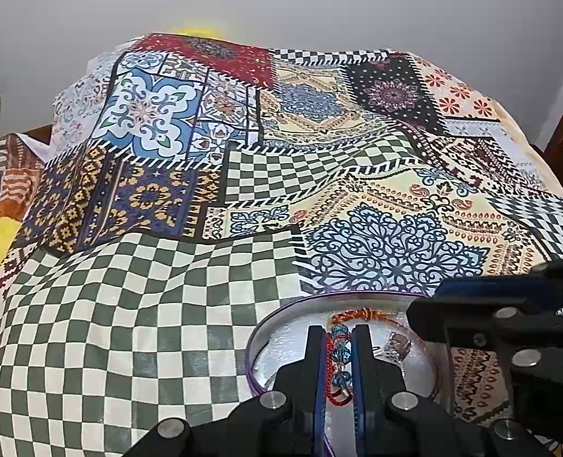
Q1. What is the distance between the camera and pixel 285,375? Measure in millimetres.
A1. approximately 90 millimetres

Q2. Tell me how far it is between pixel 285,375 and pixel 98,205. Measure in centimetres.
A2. approximately 26.6 centimetres

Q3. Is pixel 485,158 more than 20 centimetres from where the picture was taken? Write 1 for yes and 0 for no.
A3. 1

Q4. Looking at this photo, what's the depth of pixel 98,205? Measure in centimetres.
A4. approximately 28.0 centimetres

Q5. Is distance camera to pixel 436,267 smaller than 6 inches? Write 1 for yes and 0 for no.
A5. 0

